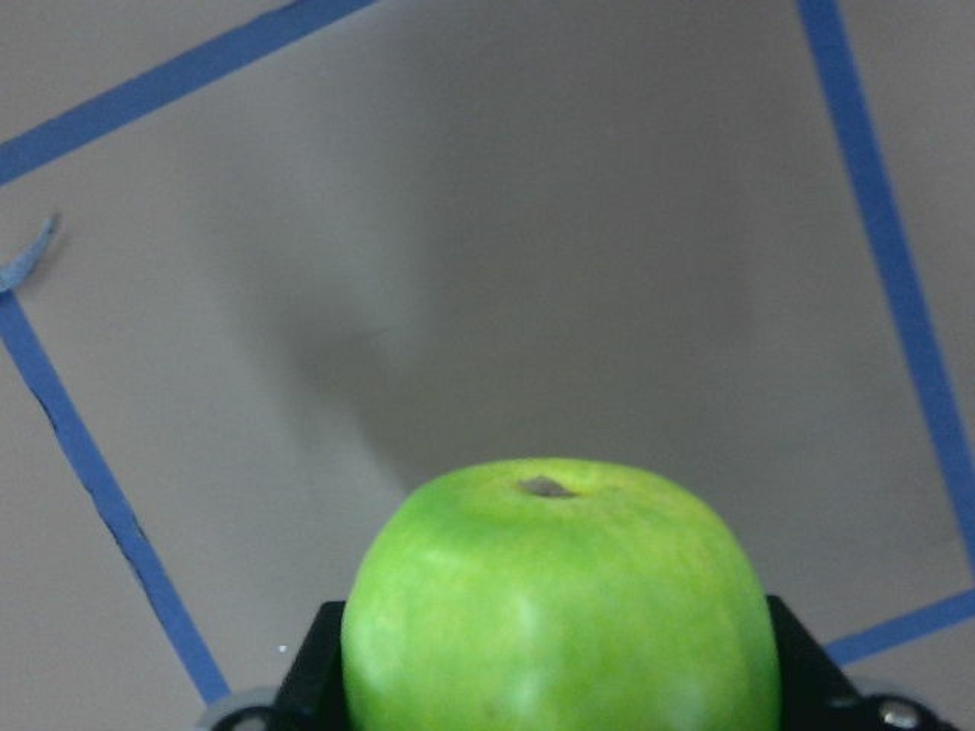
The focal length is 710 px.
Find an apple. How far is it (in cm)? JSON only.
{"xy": [540, 594], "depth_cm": 12.6}
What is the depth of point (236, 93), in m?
0.19
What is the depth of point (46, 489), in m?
0.21
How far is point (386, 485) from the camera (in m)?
0.22
